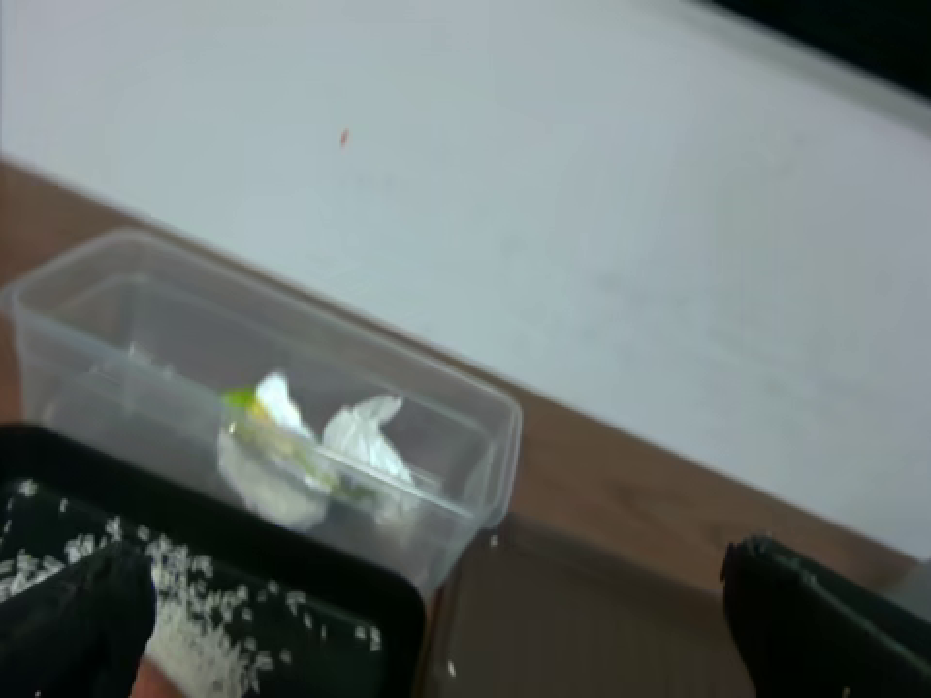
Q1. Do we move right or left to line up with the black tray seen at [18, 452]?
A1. left

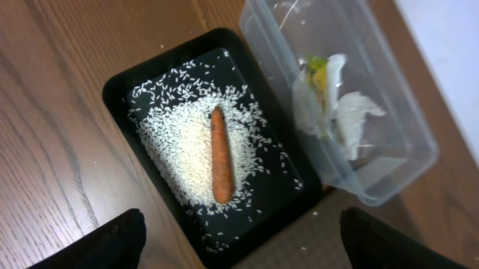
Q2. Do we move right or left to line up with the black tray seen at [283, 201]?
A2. right

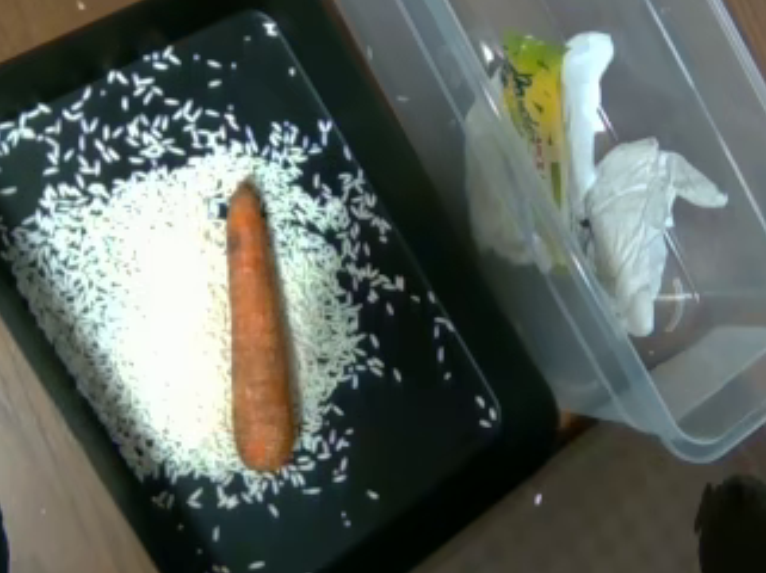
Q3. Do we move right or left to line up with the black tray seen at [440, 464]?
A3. right

